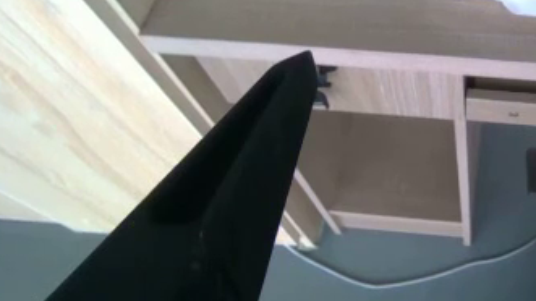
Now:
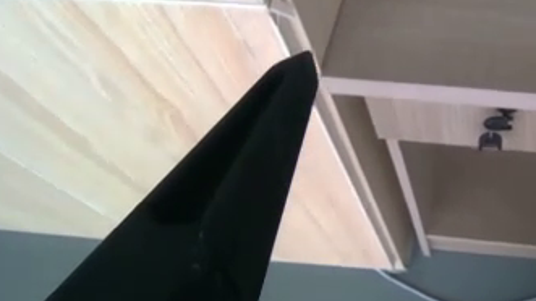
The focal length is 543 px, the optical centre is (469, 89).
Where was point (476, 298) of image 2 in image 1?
[383, 274]
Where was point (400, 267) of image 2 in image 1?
[309, 245]
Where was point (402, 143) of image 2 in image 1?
hidden
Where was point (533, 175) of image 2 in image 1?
[439, 153]
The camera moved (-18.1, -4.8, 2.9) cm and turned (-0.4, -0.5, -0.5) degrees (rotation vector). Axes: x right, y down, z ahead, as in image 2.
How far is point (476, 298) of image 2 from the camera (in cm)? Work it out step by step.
Match in image 1: (383, 274)
Lens distortion: small
Without the rotation = (383, 274) rotated by (0.4, 0.5, 0.5) degrees = (386, 269)
Shift in x = 386 - 476 = -90 px
Pixels from centre = 386 - 469 = -83 px
Depth = (focal length × move right - pixels from centre × move ahead) / shift = (543 × (-18.1) - (-83) × 2.9) / (-90) = (-9828.3 - (-240.7)) / (-90) = -9587.6 / (-90) = 106.5 cm
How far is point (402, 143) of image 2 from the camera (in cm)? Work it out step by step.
Match in image 1: hidden, so can't triangulate
Depth by eye ≈ 69.8 cm
